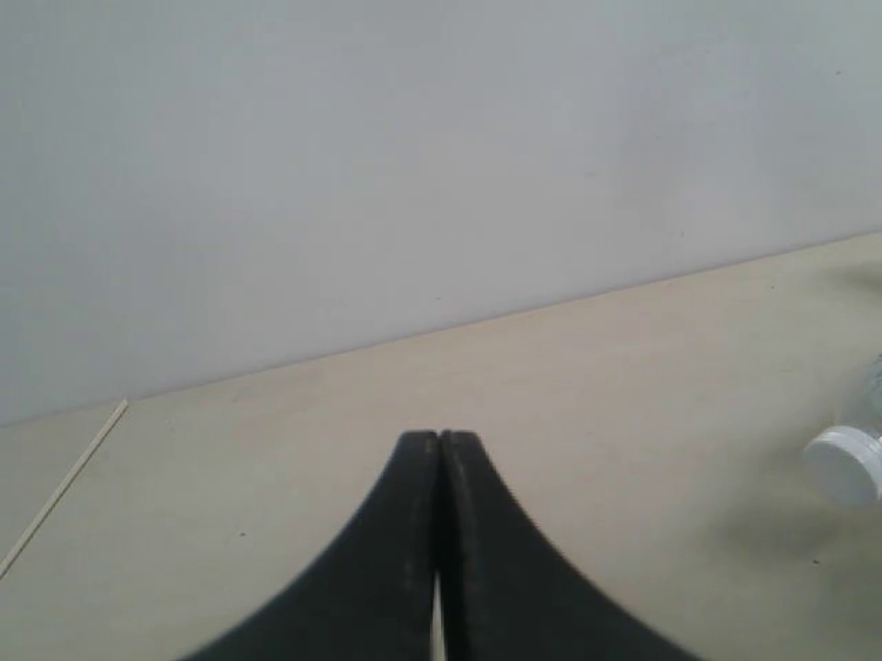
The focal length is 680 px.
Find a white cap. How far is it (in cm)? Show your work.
Pixel: (844, 460)
Opposite edges: (842, 426), (842, 503)
Span in the image = 503 − 426 = 77 px
Physical span ≈ 3.7 cm
Distance from the camera = focal length × physical span ÷ span in the image = 680 × 3.7 ÷ 77 = 32.7 cm
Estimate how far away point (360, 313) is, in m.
0.69
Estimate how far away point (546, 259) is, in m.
0.67
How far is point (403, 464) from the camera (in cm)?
10.0
